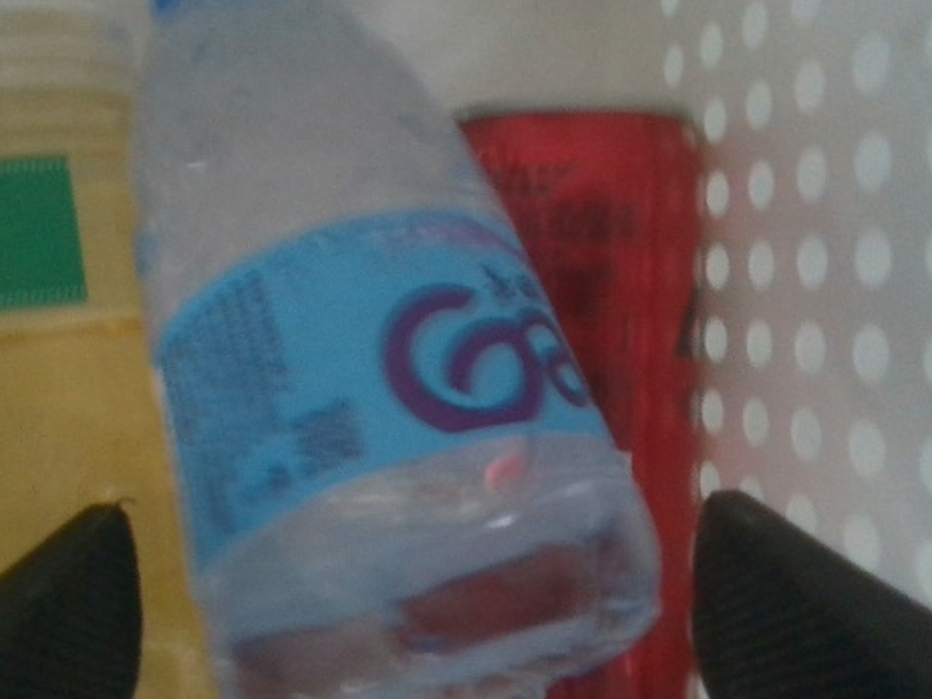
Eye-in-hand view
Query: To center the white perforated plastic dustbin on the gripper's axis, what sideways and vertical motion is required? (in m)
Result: right: 0.080; up: 0.057
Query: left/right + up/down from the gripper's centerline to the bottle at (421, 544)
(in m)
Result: right: 0.001; up: 0.006
